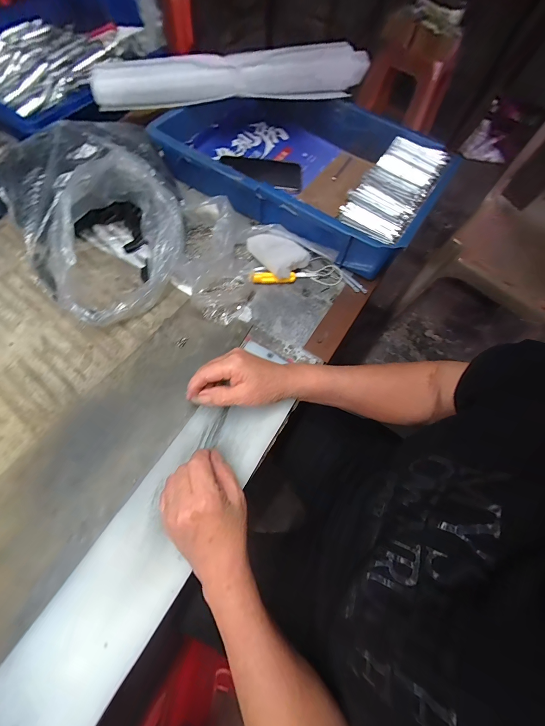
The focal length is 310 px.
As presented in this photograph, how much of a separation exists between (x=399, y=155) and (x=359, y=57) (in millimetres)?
162

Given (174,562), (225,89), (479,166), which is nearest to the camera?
(174,562)

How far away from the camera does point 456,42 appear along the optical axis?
2.954ft

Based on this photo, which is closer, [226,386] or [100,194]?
[226,386]

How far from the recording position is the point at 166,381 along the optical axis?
38.6cm

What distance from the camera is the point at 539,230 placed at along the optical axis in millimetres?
862

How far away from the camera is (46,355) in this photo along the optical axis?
0.39m

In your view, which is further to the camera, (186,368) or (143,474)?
(186,368)

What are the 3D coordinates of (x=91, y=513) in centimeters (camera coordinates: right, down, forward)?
(-18.6, 15.5, 31.8)

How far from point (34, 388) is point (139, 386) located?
0.398 ft

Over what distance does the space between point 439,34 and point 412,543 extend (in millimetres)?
1386

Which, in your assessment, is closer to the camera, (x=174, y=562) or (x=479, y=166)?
(x=174, y=562)

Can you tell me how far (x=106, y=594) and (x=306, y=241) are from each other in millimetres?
477

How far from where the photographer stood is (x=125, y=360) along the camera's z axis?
15.46 inches

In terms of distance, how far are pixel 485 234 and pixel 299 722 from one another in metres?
1.05

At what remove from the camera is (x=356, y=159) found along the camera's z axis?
1.876ft

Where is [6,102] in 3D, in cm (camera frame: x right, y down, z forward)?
(-40.6, -39.8, 47.3)

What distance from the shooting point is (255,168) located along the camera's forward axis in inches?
21.87

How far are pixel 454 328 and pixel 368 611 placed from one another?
3.743 ft

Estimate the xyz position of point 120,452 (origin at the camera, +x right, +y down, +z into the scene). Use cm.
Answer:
(-16.9, 10.0, 34.6)

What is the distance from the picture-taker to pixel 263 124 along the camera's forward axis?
592 millimetres

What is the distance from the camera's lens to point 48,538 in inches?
12.08

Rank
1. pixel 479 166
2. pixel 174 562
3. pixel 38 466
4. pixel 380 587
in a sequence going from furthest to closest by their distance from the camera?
1. pixel 479 166
2. pixel 38 466
3. pixel 174 562
4. pixel 380 587
